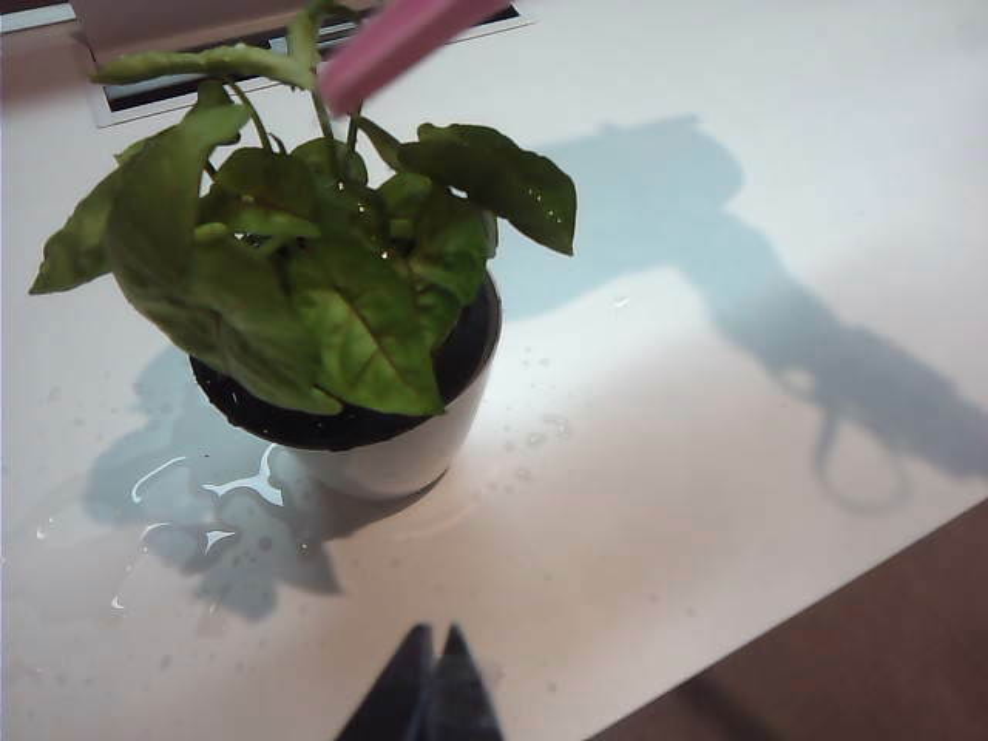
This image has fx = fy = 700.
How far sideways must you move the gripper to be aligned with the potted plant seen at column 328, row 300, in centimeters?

I'd say 4.8 cm left.

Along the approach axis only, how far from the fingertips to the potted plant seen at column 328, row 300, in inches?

5.4 in more.

